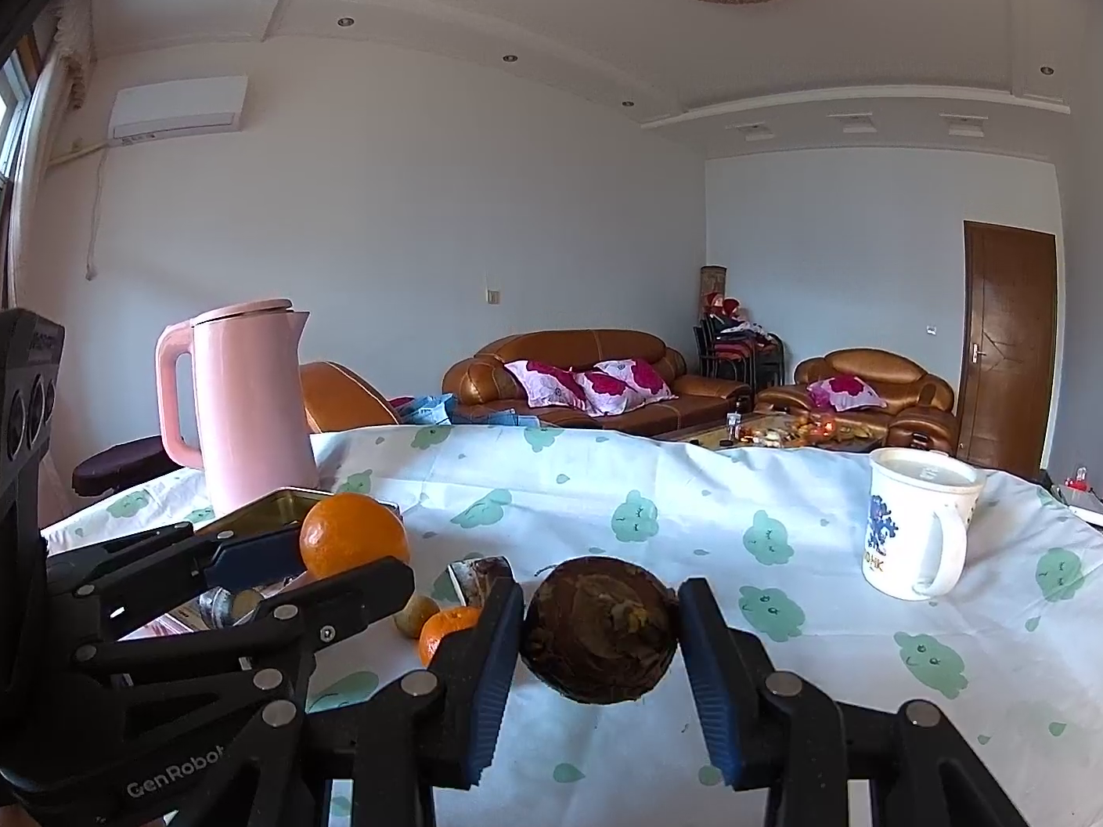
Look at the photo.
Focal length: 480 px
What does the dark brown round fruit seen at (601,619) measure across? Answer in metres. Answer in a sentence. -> To fit around the dark brown round fruit seen at (601,619), the fingers should spread 0.037m.
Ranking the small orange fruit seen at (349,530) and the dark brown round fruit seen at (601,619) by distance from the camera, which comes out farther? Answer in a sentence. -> As for the small orange fruit seen at (349,530) and the dark brown round fruit seen at (601,619), the farther away is the small orange fruit.
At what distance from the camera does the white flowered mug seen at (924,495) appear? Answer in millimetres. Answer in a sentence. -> The white flowered mug seen at (924,495) has a depth from the camera of 273mm.
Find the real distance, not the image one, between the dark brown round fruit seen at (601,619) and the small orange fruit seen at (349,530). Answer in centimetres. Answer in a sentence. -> Going straight from the dark brown round fruit seen at (601,619) to the small orange fruit seen at (349,530) covers 8.8cm.
